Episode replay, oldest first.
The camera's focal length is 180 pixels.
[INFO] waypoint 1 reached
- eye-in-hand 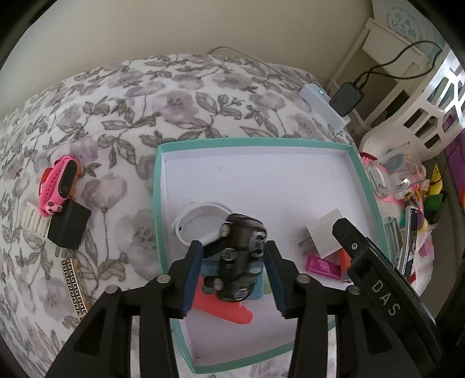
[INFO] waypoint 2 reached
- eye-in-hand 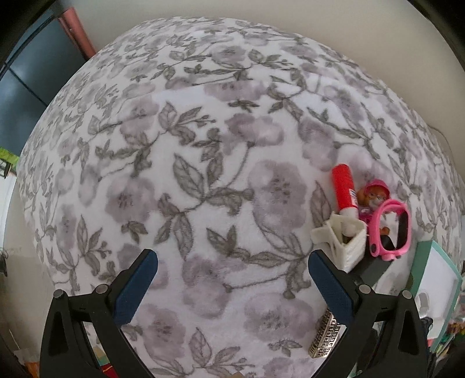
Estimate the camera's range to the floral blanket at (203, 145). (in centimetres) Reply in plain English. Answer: Roughly 18.6 cm.
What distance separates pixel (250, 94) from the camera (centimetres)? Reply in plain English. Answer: Its depth is about 19.6 cm.
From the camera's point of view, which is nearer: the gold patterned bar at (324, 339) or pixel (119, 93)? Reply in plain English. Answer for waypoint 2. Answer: That would be the gold patterned bar at (324, 339).
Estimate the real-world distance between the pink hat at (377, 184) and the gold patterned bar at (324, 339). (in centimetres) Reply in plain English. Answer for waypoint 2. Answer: Just about 16.9 cm.
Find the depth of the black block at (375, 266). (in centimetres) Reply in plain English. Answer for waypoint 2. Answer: 11.4 cm from the camera.
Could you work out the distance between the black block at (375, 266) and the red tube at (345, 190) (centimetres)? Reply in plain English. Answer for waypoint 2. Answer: 7.9 cm
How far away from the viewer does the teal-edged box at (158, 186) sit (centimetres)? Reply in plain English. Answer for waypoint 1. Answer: Its depth is about 15.8 cm.
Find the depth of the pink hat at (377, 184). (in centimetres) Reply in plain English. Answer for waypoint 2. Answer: It's about 13.5 cm away.
